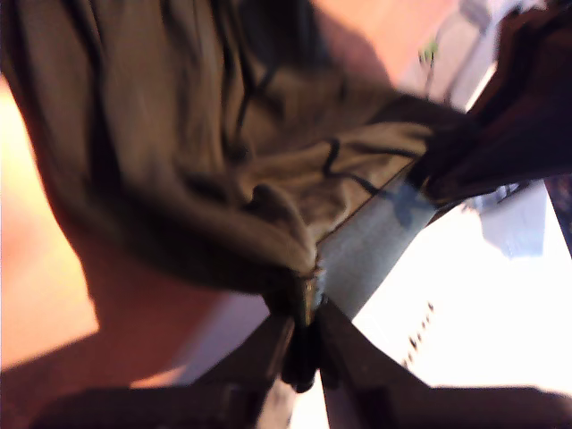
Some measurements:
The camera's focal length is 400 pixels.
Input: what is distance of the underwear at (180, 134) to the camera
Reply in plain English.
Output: The camera is 18.9 cm from the underwear at (180, 134).
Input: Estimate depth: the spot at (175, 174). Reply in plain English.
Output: Somewhere near 17.9 cm.
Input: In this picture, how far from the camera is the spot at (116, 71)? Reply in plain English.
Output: I'd estimate 17.0 cm.
